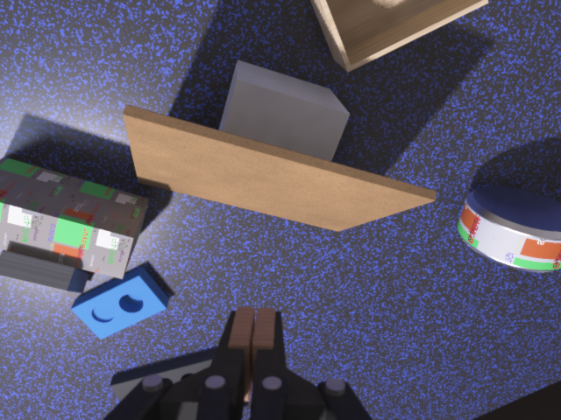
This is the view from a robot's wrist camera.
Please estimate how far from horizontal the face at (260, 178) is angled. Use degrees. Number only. 52
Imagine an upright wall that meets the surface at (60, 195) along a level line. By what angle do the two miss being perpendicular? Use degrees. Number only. 90
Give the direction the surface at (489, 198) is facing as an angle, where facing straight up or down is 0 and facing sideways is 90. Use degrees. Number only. 90
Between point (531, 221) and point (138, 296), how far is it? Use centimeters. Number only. 32.3
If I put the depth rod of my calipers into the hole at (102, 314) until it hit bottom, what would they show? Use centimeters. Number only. 0.3
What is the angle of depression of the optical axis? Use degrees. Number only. 62
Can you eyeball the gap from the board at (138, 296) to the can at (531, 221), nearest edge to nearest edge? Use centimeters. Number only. 26.0
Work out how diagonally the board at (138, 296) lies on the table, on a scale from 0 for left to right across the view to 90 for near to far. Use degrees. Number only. 27
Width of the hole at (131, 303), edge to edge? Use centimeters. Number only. 2.1
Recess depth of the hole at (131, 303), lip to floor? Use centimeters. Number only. 1.2
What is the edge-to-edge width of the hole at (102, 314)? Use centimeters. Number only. 1.9
